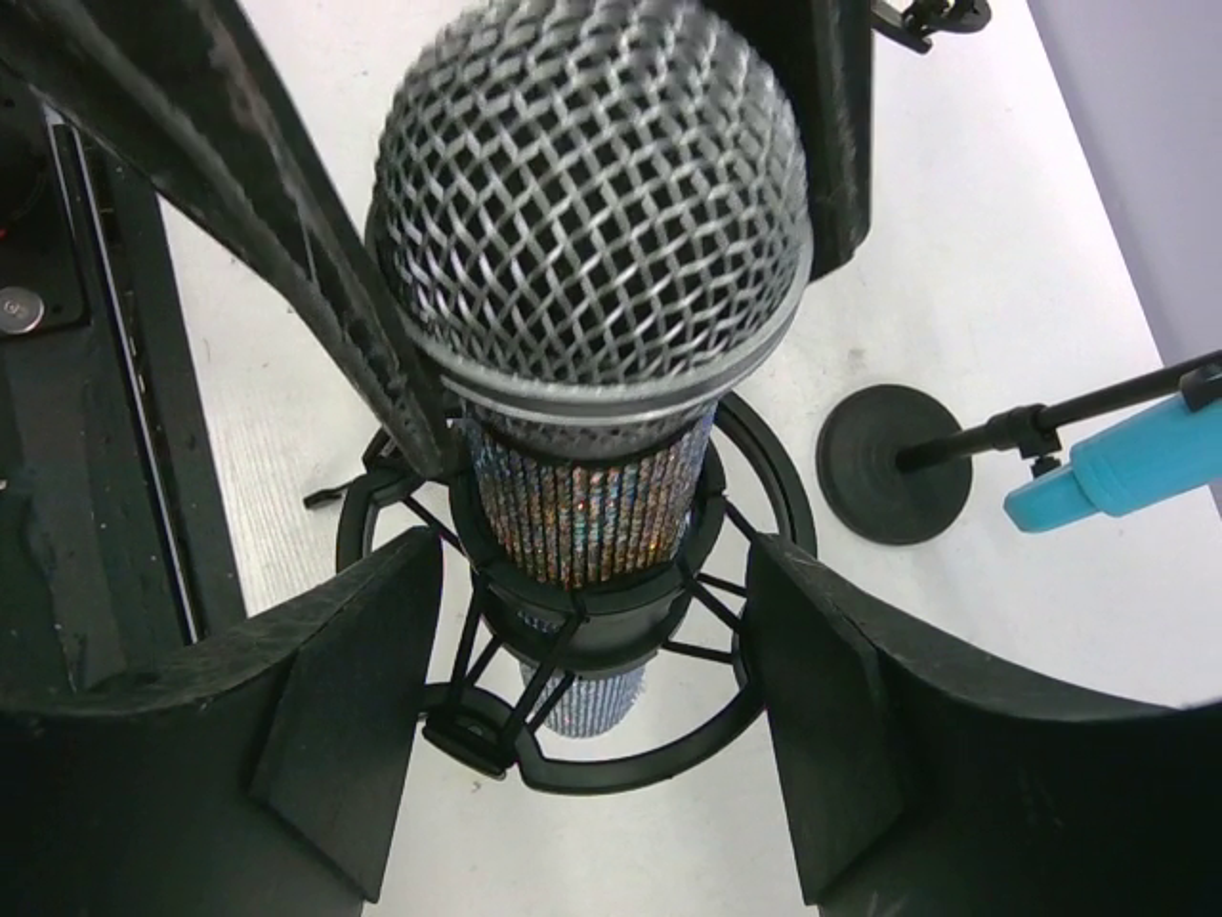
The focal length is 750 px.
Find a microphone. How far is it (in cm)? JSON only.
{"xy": [592, 247], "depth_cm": 7.0}
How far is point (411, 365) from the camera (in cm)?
7.6
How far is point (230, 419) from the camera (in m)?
0.47
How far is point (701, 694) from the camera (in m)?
0.49
